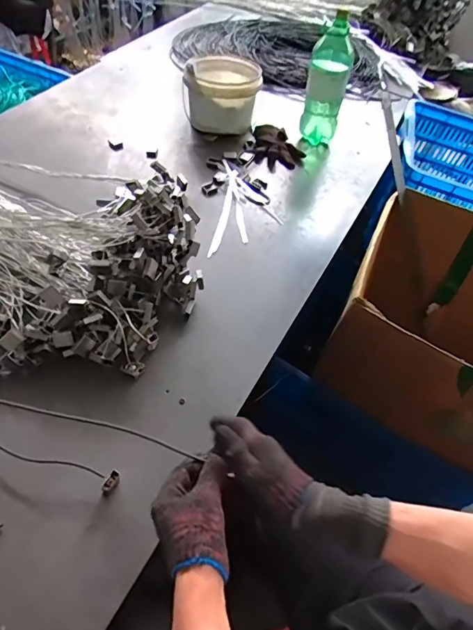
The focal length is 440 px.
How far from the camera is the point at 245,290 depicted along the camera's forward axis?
90.1 cm

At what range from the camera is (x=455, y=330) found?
1.338m

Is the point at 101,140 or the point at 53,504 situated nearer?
the point at 53,504

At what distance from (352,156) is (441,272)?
415mm

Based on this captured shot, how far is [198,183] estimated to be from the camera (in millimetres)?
1107

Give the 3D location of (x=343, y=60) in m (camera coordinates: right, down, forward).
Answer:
(0.288, -0.688, 1.197)

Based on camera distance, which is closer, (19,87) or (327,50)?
(327,50)

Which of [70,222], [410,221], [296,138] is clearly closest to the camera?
[70,222]

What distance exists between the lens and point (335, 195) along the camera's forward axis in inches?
46.27

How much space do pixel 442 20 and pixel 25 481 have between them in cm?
278.0

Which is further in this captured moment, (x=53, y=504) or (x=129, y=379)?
(x=129, y=379)

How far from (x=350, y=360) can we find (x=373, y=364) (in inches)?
2.23

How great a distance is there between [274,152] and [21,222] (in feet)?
2.216

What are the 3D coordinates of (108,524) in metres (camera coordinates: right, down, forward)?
(-0.171, 0.281, 0.594)

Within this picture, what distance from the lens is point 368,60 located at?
5.821 ft

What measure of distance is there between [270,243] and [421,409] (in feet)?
1.602

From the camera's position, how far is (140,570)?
573mm

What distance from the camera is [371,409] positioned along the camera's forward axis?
106.1cm

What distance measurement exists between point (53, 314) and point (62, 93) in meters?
1.004

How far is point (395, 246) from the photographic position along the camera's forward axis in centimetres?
122.2

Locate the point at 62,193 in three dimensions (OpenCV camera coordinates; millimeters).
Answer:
(-395, -276, 1009)

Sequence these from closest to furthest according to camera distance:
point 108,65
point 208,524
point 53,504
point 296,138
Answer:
point 208,524 → point 53,504 → point 296,138 → point 108,65

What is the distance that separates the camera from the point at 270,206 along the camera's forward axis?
3.595ft
